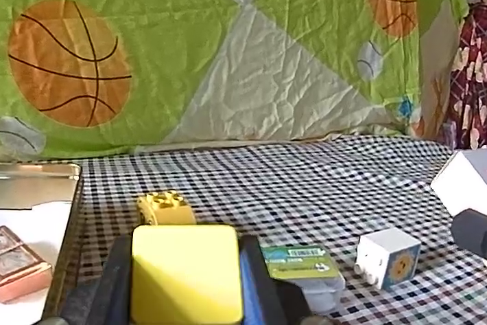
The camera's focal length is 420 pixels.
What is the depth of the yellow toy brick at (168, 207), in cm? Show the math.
Real size ≈ 4.2 cm
Opposite edges: (138, 208), (190, 207)
Size in pixels = sqrt((190 - 138)^2 + (208 - 207)^2) = 52 px
Depth = focal length * real size / size in pixels = 420 * 4.2 / 52 = 33.9 cm
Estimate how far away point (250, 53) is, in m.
0.58
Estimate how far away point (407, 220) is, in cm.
37.5
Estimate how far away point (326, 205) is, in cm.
41.7
